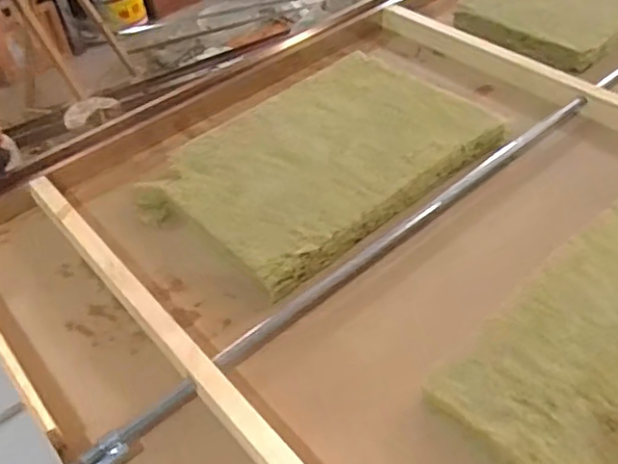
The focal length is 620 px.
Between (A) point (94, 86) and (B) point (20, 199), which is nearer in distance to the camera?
(B) point (20, 199)

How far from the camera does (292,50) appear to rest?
1187mm

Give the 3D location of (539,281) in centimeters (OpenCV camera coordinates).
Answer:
(26.2, 5.6, 71.0)

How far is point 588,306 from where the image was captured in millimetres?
684

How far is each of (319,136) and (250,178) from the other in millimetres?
139

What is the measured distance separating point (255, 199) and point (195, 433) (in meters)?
0.315

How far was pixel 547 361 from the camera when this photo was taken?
25.14 inches

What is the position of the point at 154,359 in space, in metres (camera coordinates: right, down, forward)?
(-0.182, 0.150, 0.734)

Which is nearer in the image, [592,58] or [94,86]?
[592,58]

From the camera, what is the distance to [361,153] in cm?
91.6

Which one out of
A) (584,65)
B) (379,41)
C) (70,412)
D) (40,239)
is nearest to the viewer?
(70,412)

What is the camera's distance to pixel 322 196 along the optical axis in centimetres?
83.3

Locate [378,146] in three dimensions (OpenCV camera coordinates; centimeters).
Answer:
(10.3, -12.8, 92.7)

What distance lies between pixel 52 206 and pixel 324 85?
1.559 feet

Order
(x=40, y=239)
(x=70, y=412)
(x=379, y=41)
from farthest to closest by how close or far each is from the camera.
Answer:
(x=379, y=41) > (x=40, y=239) > (x=70, y=412)

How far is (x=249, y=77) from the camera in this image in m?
1.129

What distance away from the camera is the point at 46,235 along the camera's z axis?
913 millimetres

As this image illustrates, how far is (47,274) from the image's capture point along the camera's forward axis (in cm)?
85.6

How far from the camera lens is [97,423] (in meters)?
0.684

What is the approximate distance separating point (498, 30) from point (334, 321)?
73.2 cm

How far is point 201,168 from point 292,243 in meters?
0.234

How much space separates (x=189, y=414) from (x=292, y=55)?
72.6cm

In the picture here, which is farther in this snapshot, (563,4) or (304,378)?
(563,4)
